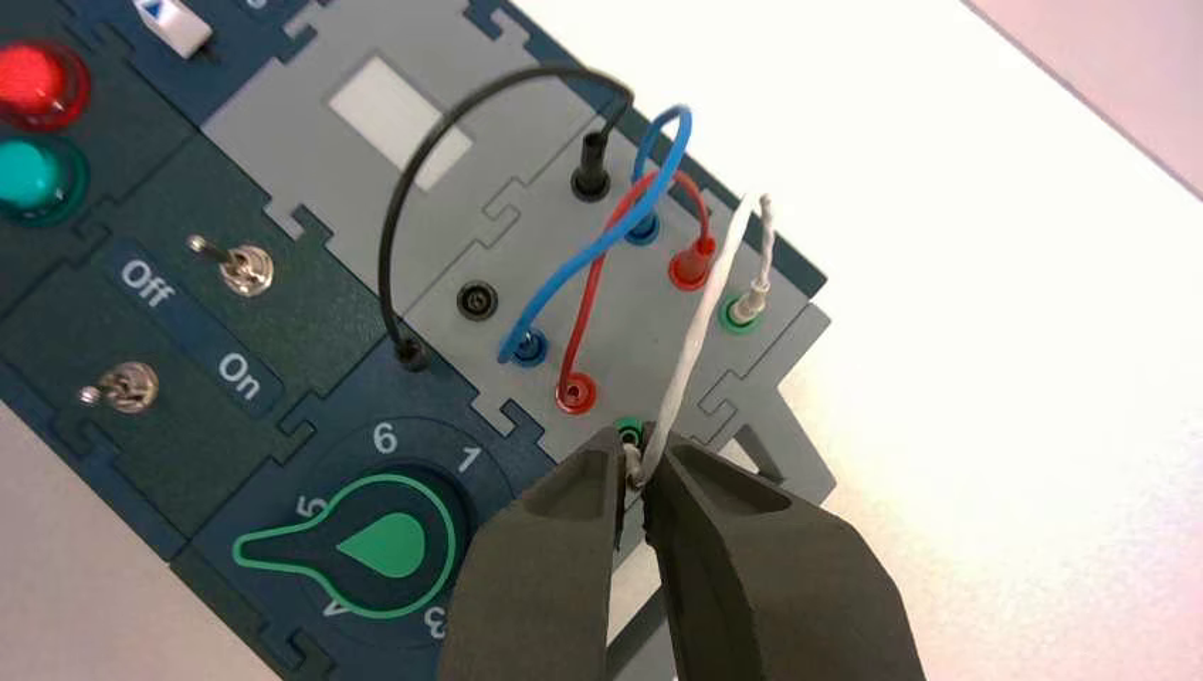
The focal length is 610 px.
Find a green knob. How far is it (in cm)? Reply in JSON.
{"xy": [372, 546], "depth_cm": 17.5}
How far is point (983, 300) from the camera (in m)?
0.300
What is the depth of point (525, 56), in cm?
21.5
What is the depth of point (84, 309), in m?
0.202
